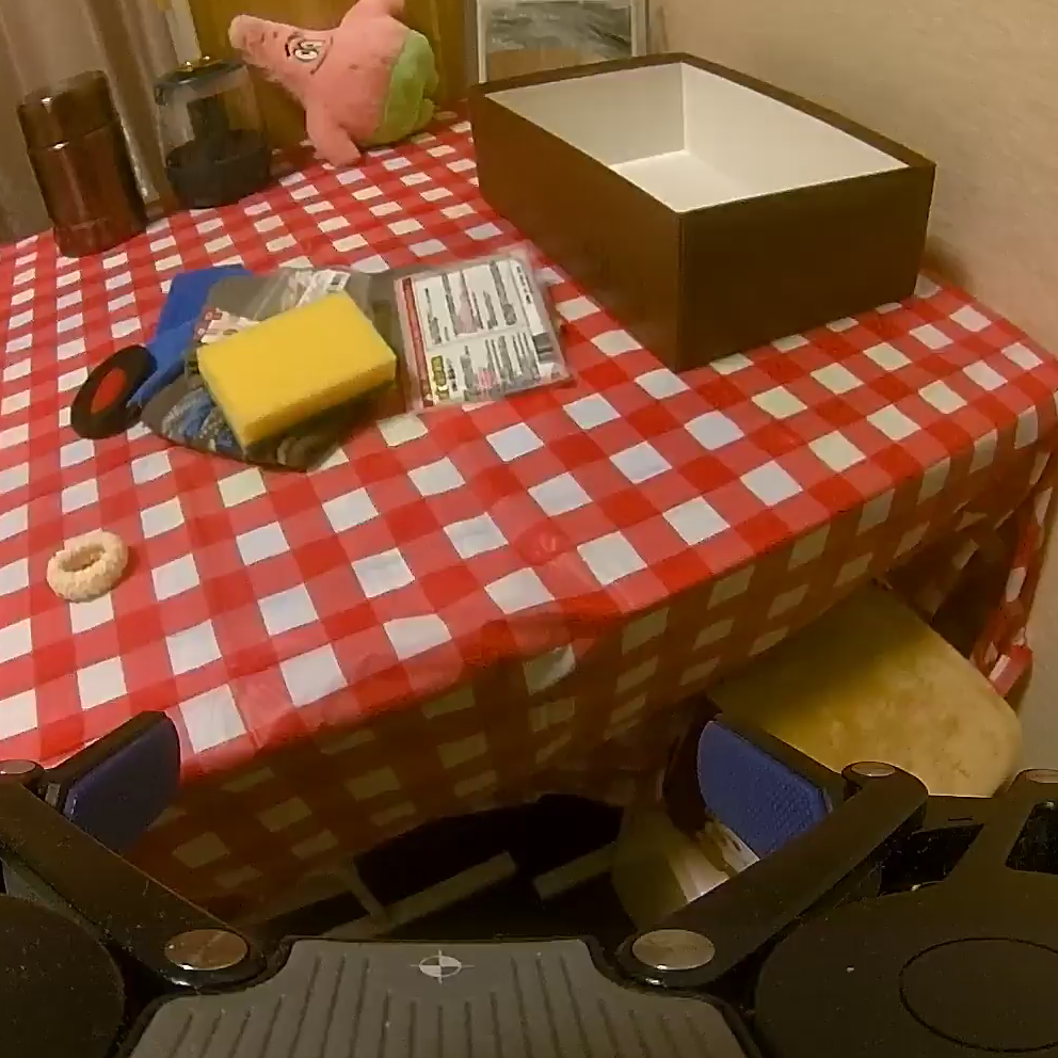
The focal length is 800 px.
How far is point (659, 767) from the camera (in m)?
0.668
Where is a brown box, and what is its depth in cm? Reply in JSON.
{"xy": [721, 211], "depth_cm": 42.4}
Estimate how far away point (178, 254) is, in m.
0.747
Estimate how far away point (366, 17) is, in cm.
79.0
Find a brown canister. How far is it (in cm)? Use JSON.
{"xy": [69, 125], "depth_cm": 68.9}
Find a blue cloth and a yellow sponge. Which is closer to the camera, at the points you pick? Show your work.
Blue cloth: pixel (171, 341), depth ≈ 58.1 cm
Yellow sponge: pixel (319, 356), depth ≈ 48.4 cm
Depths: 48.4 < 58.1
Closer to the camera: yellow sponge
